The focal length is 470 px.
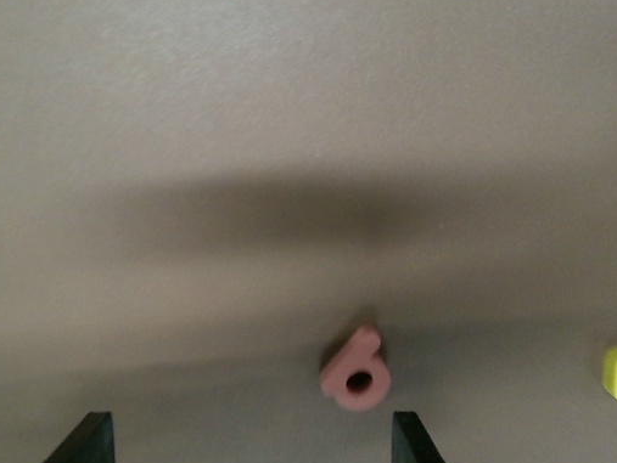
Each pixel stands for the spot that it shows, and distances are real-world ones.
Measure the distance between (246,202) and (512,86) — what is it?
0.345 feet

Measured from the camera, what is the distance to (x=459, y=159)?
17.9cm

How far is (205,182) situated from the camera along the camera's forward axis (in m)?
0.172

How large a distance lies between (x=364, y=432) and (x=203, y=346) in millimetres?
79

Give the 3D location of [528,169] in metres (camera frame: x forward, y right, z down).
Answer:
(0.182, 0.083, -0.023)

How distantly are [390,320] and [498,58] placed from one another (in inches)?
4.13

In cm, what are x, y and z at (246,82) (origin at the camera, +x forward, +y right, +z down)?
(16.6, -2.2, -5.2)

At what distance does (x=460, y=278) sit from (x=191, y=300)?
0.350 ft

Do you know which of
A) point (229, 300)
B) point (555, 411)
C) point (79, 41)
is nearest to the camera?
point (79, 41)

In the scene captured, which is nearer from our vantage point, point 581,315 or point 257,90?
point 257,90

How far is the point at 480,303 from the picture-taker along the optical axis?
19.3 cm

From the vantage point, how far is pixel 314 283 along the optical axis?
0.606ft

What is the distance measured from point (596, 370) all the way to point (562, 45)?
13.3cm

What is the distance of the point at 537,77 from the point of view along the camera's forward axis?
17.4 cm

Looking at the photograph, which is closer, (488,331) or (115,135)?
(115,135)

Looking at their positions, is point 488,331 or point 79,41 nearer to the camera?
point 79,41

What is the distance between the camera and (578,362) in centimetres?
20.3

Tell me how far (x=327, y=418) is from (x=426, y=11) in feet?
0.533

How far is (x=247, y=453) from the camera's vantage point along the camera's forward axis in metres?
0.200

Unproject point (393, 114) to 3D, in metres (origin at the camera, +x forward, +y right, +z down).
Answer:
(0.173, 0.030, -0.042)

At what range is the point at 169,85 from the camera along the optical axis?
0.536 ft

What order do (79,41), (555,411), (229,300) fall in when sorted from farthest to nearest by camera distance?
(555,411) > (229,300) > (79,41)

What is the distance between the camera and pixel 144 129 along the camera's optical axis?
0.166 metres
